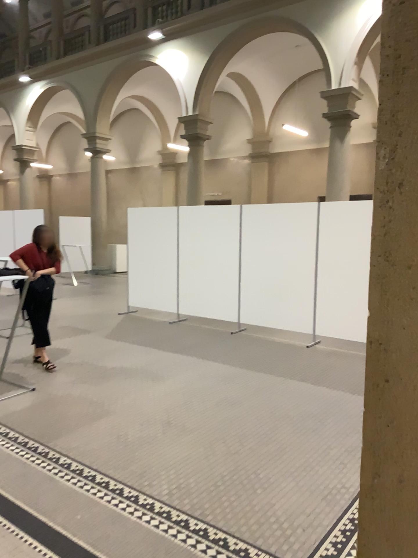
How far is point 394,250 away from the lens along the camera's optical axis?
0.69 m

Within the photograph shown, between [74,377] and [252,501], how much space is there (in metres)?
2.69

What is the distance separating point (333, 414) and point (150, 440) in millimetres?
1558

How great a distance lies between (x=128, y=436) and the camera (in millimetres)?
3459

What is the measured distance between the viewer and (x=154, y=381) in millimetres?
4645

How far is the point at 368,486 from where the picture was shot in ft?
2.45

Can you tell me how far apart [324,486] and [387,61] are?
268cm

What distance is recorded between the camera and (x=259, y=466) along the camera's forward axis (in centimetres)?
305

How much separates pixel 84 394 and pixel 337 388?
2.41 metres

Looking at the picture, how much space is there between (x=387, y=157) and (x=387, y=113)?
0.06 metres

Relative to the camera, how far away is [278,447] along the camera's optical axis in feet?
10.9

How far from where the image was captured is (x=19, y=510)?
2.52 m

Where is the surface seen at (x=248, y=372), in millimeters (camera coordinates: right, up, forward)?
(428, -1065, 4961)

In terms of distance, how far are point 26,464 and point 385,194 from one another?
3069 mm

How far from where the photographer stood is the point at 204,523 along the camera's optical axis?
96.1 inches

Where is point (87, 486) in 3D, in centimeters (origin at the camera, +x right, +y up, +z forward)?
(-73, -128, 279)

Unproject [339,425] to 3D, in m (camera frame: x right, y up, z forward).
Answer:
(1.04, -1.21, 3.69)

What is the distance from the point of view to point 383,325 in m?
0.72
